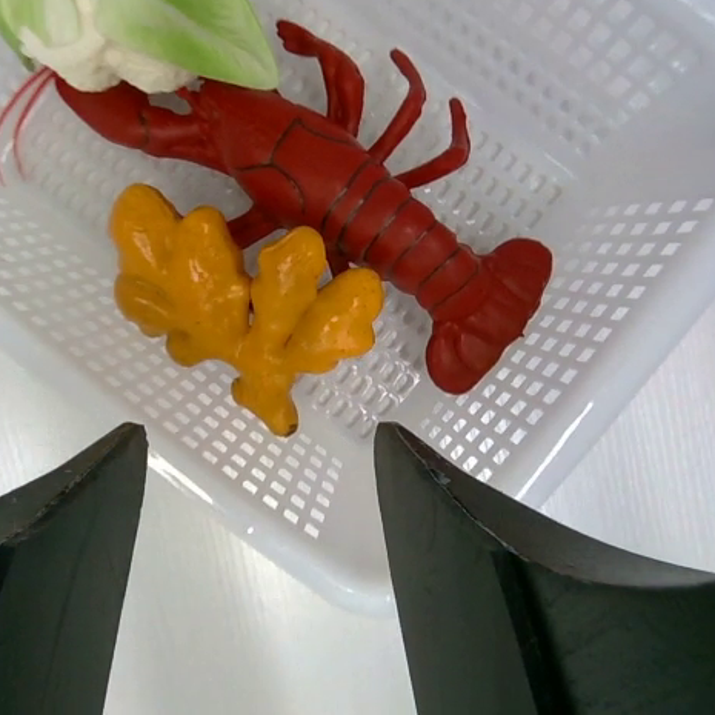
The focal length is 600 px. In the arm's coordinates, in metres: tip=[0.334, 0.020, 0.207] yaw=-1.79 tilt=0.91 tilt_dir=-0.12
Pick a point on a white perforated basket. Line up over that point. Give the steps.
White perforated basket: at (520, 440)
Spot straight below the gripper: (295, 401)
Gap right in the image ≈ 0.093 m
Gap up in the image ≈ -0.011 m
Image right, in the arm's axes = (cos(yaw), sin(yaw)) = (cos(-1.79), sin(-1.79)) = (-0.217, -0.976)
Image up, in the arm's axes = (-sin(yaw), cos(yaw)) = (0.976, -0.217)
Move = gap right * image right + gap up * image up = 0.093 * (-0.217, -0.976) + (-0.011) * (0.976, -0.217) = (-0.031, -0.088) m
Target = tip + move = (0.334, 0.020) + (-0.031, -0.088) = (0.303, -0.068) m
Distance to move = sqrt((-0.031)^2 + (-0.088)^2) = 0.093 m
Lined up to begin with (within 0.02 m)? 0.093 >= 0.02, so no
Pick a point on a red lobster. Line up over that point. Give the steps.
Red lobster: at (335, 176)
Spot straight below the gripper: (295, 401)
Gap right in the image ≈ 0.019 m
Gap up in the image ≈ 0.099 m
Image right, in the arm's axes = (cos(yaw), sin(yaw)) = (cos(-1.79), sin(-1.79)) = (-0.217, -0.976)
Image up, in the arm's axes = (-sin(yaw), cos(yaw)) = (0.976, -0.217)
Move = gap right * image right + gap up * image up = 0.019 * (-0.217, -0.976) + 0.099 * (0.976, -0.217) = (0.093, -0.040) m
Target = tip + move = (0.334, 0.020) + (0.093, -0.040) = (0.427, -0.020) m
Distance to move = sqrt(0.093^2 + (-0.040)^2) = 0.101 m
Lined up to begin with (within 0.02 m)? 0.101 >= 0.02, so no
